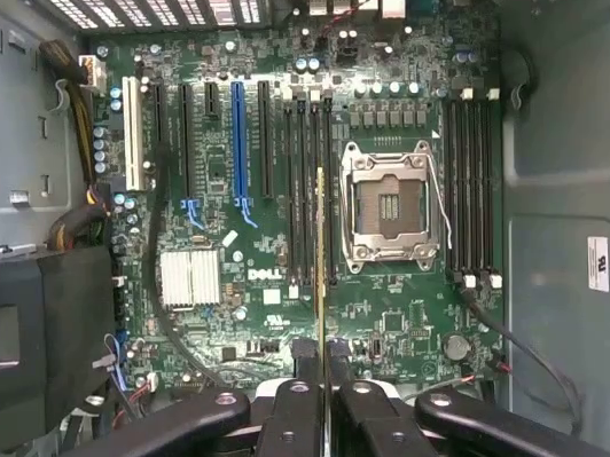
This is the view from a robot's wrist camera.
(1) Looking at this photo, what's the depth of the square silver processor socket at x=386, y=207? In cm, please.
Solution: I'd say 35.6 centimeters.
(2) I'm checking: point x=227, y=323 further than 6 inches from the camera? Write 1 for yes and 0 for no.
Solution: 1
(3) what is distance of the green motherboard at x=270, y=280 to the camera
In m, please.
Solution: About 0.359 meters from the camera.
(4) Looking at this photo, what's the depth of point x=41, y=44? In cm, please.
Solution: It's roughly 27.8 centimeters from the lens.
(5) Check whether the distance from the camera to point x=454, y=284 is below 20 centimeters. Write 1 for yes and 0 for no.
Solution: 0
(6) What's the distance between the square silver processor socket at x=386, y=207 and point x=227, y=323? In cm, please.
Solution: Roughly 15.6 centimeters.
